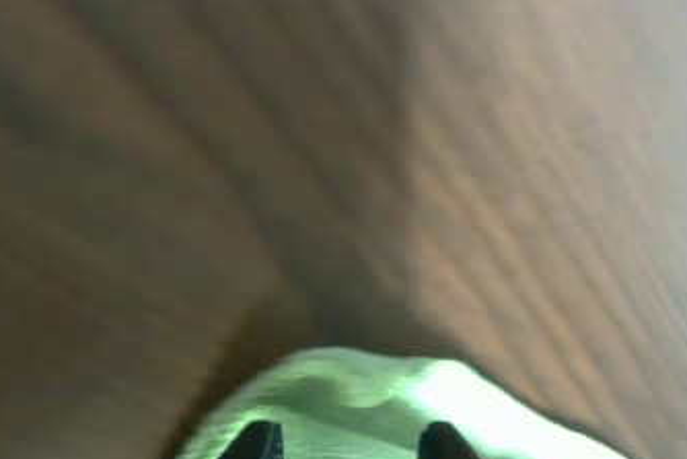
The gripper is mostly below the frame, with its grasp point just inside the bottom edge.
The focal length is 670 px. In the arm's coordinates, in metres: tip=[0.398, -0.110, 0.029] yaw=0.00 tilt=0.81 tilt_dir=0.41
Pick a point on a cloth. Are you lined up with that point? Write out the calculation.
Cloth: at (354, 402)
Going straight down, the gripper lands at: (182, 371)
Offset right in the image ≈ 0.040 m
Offset up in the image ≈ -0.016 m
Image right, in the arm's axes = (cos(yaw), sin(yaw)) = (cos(0.00), sin(0.00)) = (1.000, 0.000)
Image up, in the arm's axes = (-sin(yaw), cos(yaw)) = (0.000, 1.000)
Move = offset right * image right + offset up * image up = 0.040 * (1.000, 0.000) + (-0.016) * (0.000, 1.000) = (0.040, -0.016) m
Goal = tip + move = (0.398, -0.110) + (0.040, -0.016) = (0.438, -0.126) m
Distance to move = sqrt(0.040^2 + (-0.016)^2) = 0.043 m
Lined up (within 0.02 m)? 0.043 >= 0.02, so no
